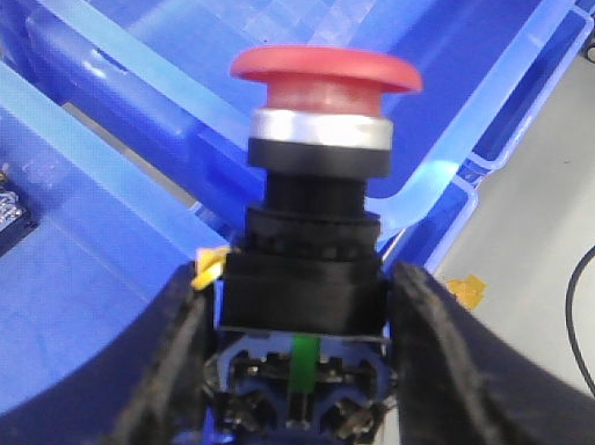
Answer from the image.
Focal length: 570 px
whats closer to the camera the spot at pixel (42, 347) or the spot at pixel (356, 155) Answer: The spot at pixel (356, 155) is in front.
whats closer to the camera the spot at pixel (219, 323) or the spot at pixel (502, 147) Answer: The spot at pixel (219, 323) is in front.
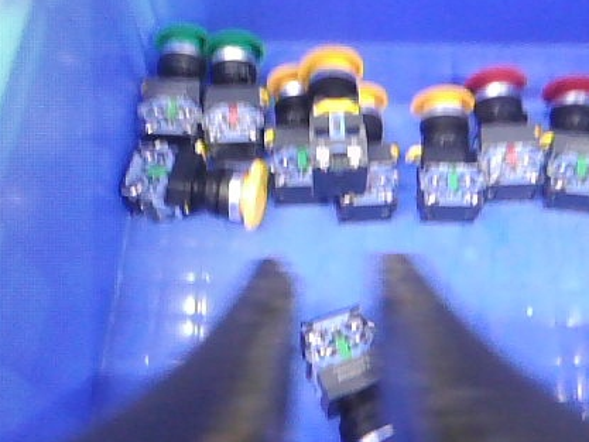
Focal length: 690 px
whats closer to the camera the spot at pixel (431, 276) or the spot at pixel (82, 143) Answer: The spot at pixel (82, 143) is in front.
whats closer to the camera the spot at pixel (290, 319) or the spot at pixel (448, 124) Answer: The spot at pixel (290, 319) is in front.
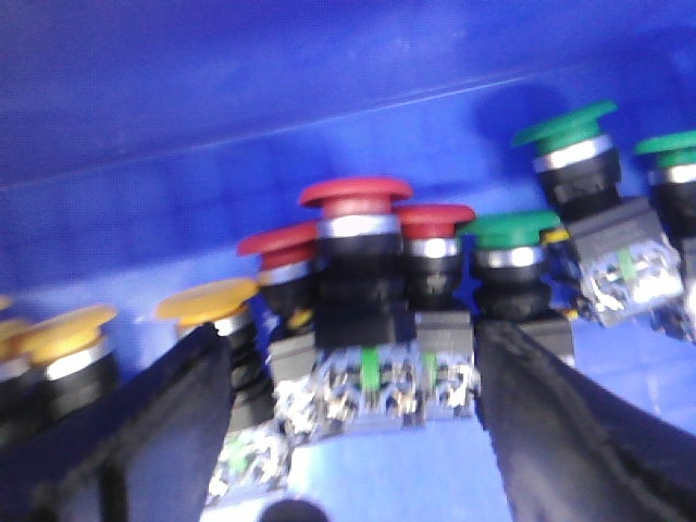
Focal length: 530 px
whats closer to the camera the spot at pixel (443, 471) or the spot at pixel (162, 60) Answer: The spot at pixel (162, 60) is in front.
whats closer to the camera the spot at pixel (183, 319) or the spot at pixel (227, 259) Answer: The spot at pixel (183, 319) is in front.
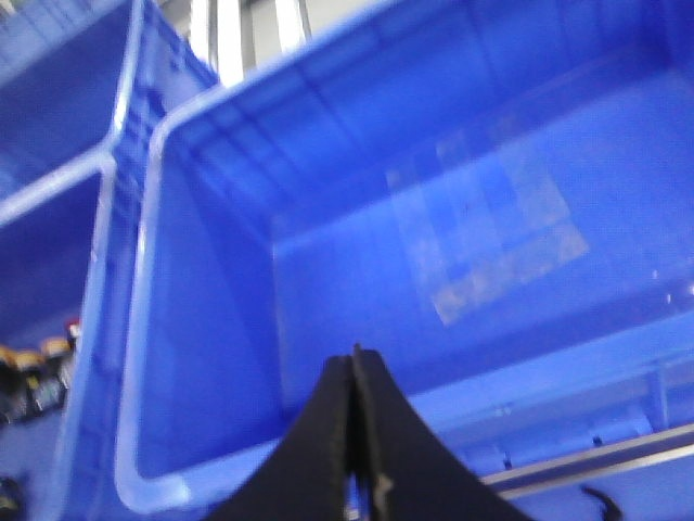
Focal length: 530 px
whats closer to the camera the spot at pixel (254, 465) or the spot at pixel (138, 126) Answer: The spot at pixel (254, 465) is in front.
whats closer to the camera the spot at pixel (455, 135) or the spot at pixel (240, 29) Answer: The spot at pixel (455, 135) is in front.
